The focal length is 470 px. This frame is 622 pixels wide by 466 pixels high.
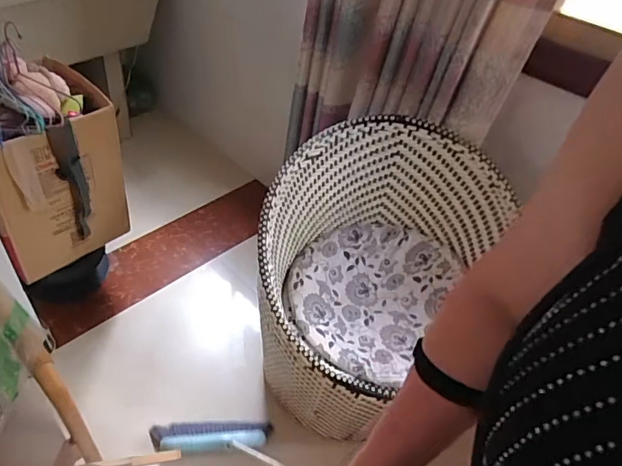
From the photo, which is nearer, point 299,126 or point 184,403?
point 184,403

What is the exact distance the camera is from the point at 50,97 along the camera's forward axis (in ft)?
3.729

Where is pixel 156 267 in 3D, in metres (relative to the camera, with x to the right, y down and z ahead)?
(-0.561, 0.127, 1.637)

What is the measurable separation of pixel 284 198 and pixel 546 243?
2.759 ft

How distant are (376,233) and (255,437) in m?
0.639

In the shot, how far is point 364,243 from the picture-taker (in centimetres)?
130.1

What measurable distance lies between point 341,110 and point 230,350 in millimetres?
848

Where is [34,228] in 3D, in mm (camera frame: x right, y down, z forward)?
(-735, -12, 1162)

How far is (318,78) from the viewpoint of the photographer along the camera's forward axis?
1.542m

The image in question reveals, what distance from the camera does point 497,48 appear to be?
3.606ft

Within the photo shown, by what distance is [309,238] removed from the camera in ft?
4.084

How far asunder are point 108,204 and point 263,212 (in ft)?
1.732

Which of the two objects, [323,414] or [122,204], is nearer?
[323,414]

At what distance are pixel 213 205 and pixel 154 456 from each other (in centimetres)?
128.0

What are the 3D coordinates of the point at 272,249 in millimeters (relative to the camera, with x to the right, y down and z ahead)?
(-95, 42, 1110)

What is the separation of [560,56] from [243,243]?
1.105 m

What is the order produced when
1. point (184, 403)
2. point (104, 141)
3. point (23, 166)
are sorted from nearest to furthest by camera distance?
point (23, 166) < point (104, 141) < point (184, 403)

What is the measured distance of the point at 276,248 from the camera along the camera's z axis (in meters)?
1.134

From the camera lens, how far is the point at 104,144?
120.3 centimetres

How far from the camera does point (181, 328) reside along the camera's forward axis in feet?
4.958

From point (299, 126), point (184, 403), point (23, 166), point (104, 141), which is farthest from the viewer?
point (299, 126)

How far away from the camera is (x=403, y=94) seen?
128.9 centimetres

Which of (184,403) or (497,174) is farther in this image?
(184,403)
